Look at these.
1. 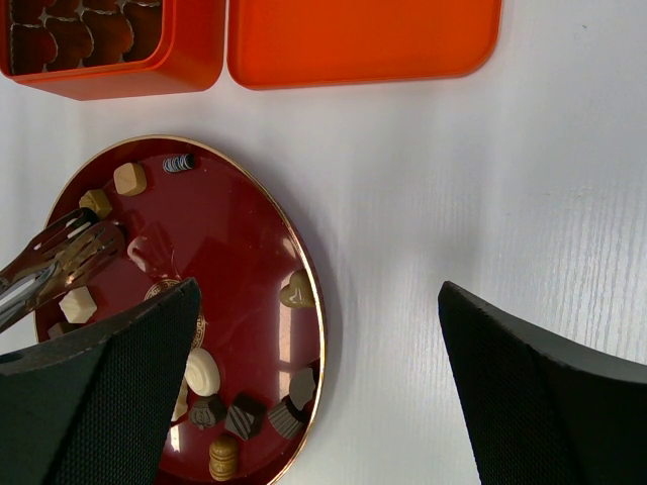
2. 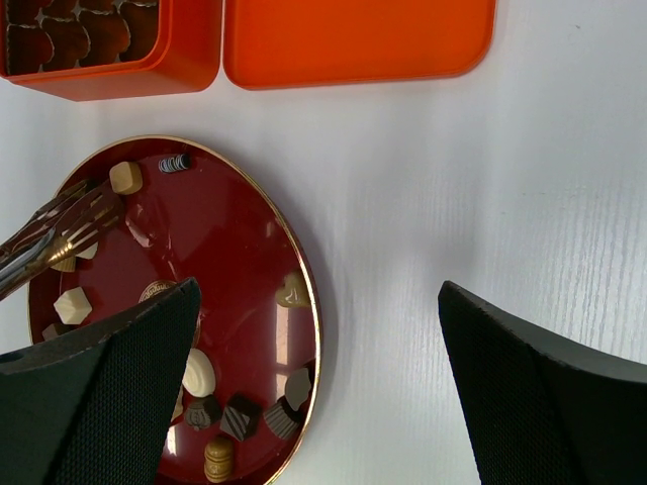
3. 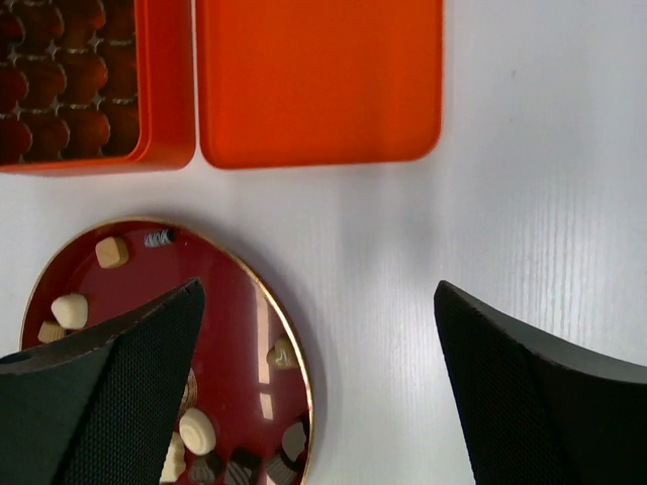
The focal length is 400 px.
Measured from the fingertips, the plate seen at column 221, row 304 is 20.1 cm away.
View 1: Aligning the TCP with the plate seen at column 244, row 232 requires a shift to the left.
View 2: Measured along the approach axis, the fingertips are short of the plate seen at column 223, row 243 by 11.5 cm.
